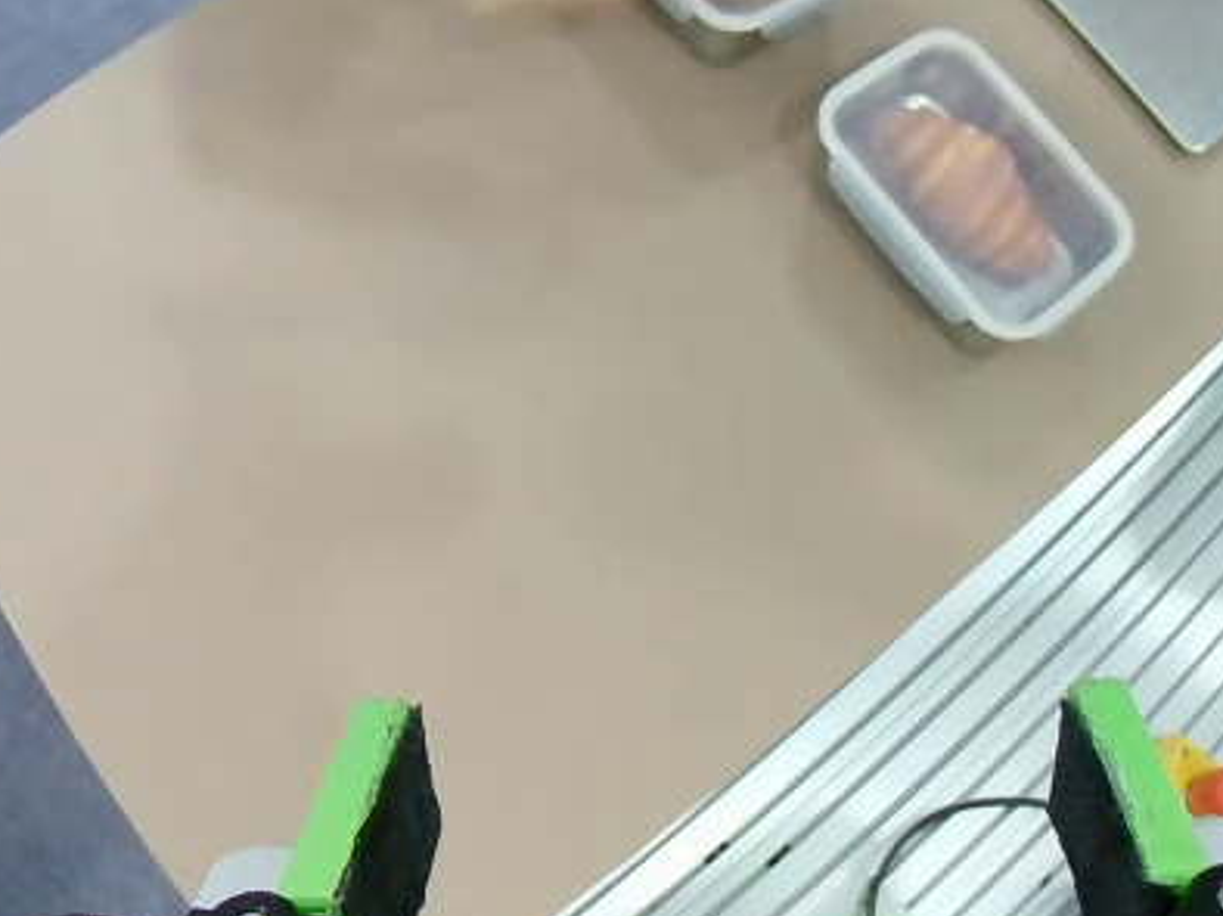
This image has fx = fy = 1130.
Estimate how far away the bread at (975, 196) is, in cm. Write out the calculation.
True size ~ 13.8 cm
Endpoints: (900, 106), (1037, 271)
Size in pixels = sqrt((1037 - 900)**2 + (271 - 106)**2) = 214 px
Distance from the camera = focal length * true size / size in pixels = 1130 * 13.8 / 214 = 72.9 cm
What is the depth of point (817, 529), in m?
0.640
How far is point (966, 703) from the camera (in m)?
0.770
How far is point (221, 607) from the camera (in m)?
0.570
